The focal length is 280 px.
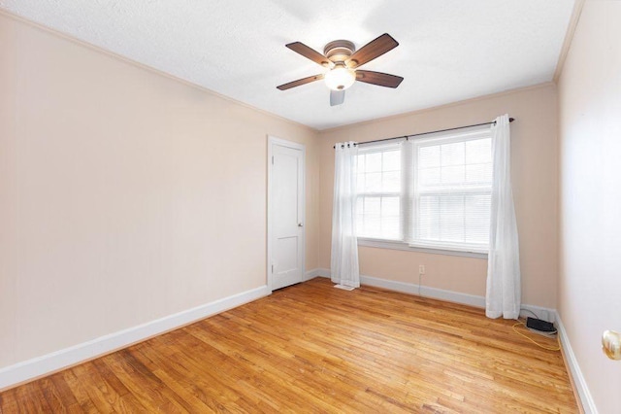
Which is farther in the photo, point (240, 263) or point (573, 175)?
point (240, 263)

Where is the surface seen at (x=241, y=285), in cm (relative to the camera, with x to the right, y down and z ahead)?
(-90, 102, 366)

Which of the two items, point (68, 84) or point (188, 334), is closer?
point (68, 84)

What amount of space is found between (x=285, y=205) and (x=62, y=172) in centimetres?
268

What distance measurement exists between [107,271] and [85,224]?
1.46 feet

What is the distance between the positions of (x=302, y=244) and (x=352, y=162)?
156cm

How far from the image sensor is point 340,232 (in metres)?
4.51

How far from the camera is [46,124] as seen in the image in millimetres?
2160

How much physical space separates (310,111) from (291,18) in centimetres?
195

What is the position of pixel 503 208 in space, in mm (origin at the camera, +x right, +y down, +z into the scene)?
(2175, 16, 3172)

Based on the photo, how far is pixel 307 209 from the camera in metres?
4.79

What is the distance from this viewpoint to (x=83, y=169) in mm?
2342

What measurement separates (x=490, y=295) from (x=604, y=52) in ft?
8.48

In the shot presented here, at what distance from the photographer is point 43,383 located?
2.03 meters

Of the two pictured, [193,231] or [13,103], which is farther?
[193,231]

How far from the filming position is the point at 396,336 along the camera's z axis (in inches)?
109

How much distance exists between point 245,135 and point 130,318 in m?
2.41

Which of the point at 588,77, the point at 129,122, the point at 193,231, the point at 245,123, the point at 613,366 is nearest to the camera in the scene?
the point at 613,366

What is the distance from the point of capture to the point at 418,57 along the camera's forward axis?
8.34ft

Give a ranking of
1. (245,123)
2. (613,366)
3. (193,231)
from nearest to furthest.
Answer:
(613,366)
(193,231)
(245,123)

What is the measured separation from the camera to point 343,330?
2891 millimetres

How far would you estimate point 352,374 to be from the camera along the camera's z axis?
2137 mm

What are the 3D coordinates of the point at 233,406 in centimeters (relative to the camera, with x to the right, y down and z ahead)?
(-49, 128, 180)
